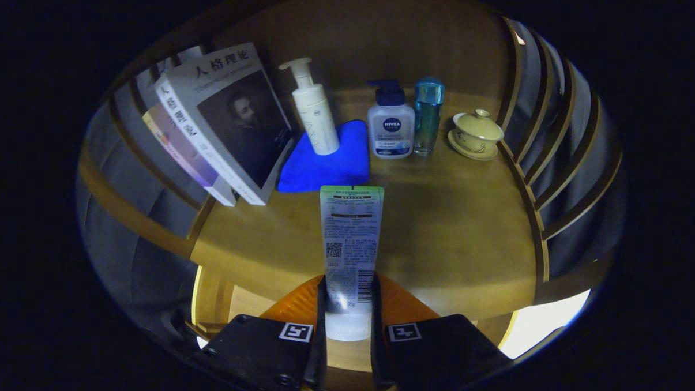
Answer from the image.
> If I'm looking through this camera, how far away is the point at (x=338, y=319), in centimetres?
10.1 cm
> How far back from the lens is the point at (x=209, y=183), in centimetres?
22.7 cm
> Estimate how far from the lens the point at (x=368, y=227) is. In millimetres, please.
110 mm
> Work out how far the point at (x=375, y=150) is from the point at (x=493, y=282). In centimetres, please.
25.8 cm
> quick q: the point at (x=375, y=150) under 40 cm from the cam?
Yes
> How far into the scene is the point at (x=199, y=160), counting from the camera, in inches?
7.9 in
